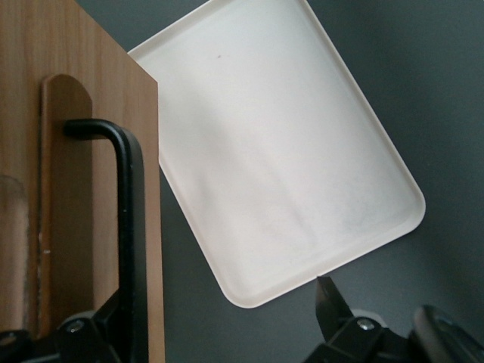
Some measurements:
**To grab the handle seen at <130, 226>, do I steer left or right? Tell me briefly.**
Should be left.

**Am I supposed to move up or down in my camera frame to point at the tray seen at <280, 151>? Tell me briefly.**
I'd say up.

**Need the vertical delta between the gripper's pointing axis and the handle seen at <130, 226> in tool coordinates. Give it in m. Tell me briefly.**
Should be 0.039 m up.

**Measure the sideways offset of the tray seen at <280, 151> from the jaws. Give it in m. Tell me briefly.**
0.053 m right, roughly.

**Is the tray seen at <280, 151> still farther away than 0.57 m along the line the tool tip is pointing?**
No

